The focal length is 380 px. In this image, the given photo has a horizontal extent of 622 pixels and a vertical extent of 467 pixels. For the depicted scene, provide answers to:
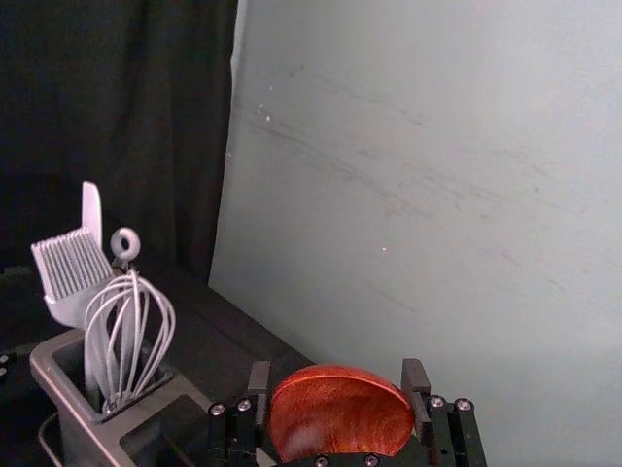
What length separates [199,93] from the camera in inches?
29.72

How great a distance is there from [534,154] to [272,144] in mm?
472

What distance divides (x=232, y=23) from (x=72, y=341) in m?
0.660

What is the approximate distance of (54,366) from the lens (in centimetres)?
22.7

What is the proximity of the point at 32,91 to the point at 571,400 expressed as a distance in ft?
3.343

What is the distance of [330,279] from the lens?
812 millimetres

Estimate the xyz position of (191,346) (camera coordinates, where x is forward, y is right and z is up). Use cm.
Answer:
(46.5, -14.5, -13.7)

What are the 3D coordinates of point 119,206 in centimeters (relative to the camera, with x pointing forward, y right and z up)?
(81.9, -41.2, 5.9)

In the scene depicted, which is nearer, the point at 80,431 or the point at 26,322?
the point at 80,431

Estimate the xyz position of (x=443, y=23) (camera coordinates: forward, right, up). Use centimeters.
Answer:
(55.5, 19.5, 30.8)

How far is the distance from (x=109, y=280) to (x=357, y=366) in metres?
0.719

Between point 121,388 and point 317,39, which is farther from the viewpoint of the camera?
point 317,39

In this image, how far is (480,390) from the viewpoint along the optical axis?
702 millimetres

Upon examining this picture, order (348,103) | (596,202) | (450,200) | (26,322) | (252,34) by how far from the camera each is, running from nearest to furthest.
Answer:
(26,322)
(596,202)
(450,200)
(348,103)
(252,34)

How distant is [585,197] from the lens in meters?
0.526

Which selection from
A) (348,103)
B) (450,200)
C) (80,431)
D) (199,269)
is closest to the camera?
(80,431)

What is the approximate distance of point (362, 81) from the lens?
64.8 cm

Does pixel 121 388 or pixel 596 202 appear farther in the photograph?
pixel 596 202

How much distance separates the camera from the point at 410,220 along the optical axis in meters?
0.676

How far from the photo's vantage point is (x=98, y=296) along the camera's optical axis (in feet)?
0.636

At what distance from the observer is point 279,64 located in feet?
2.375

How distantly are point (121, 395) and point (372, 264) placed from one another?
568 mm

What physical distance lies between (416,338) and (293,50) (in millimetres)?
591
